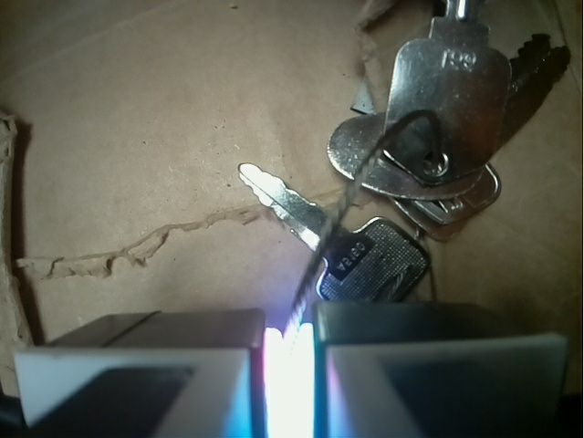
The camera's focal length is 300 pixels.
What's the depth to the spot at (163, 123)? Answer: 78 mm, roughly.
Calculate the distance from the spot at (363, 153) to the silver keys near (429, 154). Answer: I'd say 14 mm.
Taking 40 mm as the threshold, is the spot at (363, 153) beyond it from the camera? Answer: Yep.
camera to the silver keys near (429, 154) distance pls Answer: Somewhere near 66 mm.
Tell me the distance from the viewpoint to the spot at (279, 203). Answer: 74 mm.
